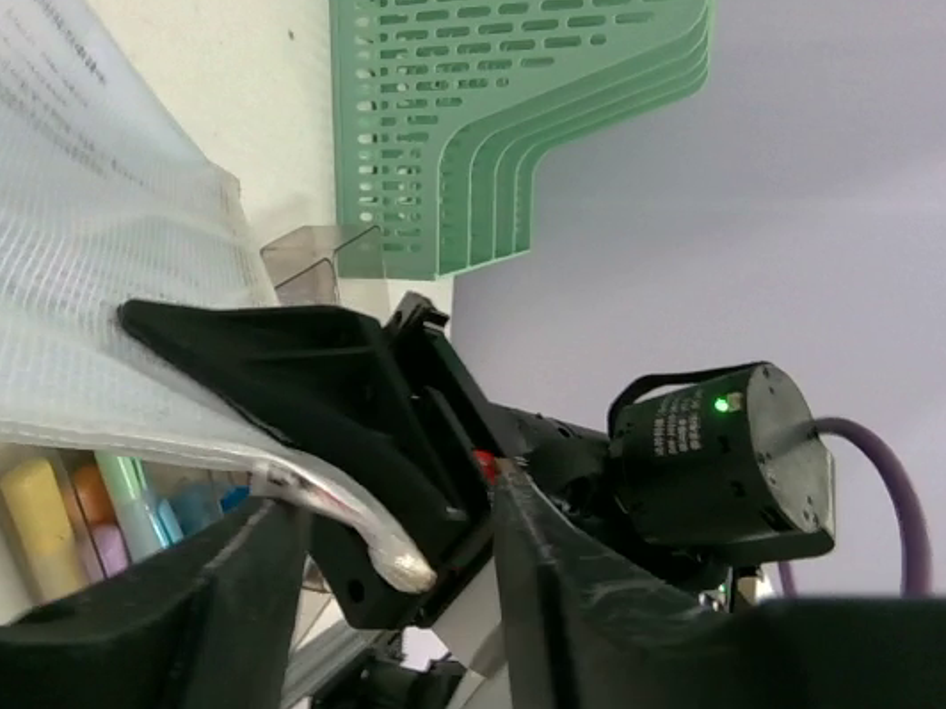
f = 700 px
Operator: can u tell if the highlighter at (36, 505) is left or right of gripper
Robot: Left.
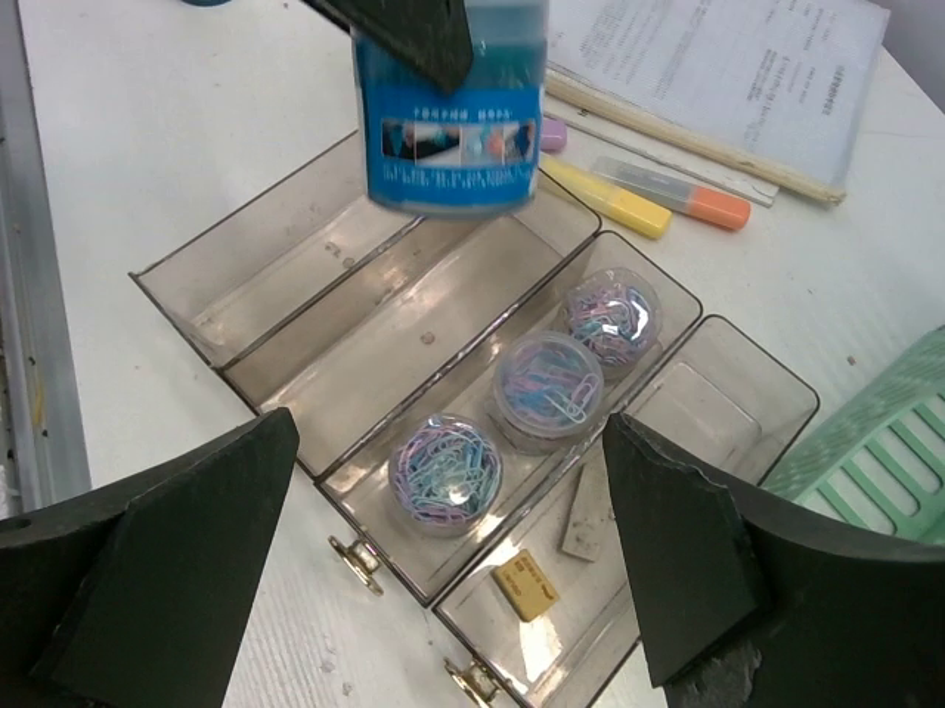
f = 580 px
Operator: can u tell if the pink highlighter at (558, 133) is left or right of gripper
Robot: Right.
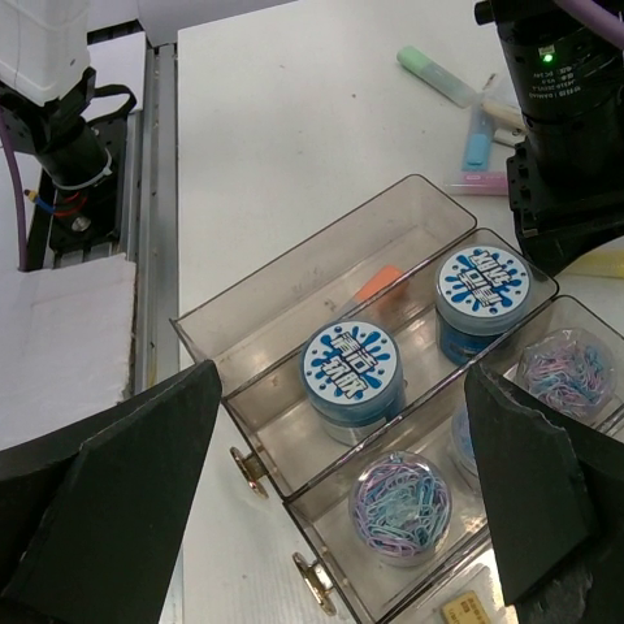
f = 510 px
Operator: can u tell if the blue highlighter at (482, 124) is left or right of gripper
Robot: Right.
